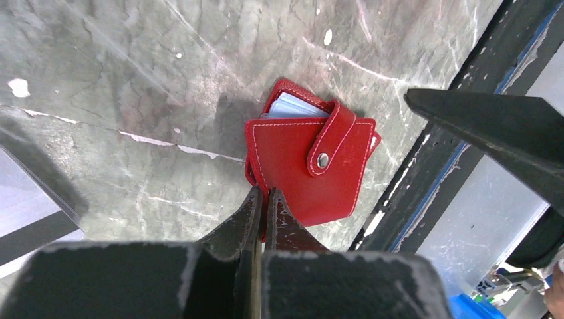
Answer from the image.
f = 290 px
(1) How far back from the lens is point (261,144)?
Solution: 0.144m.
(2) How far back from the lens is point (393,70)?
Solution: 0.197m.
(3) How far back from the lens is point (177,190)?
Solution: 0.161m.
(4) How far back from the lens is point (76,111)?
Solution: 0.120m.
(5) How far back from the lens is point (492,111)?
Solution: 0.128m.
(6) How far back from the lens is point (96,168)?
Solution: 0.135m.
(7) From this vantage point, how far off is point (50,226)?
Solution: 0.124m.
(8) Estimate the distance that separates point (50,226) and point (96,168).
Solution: 0.030m.
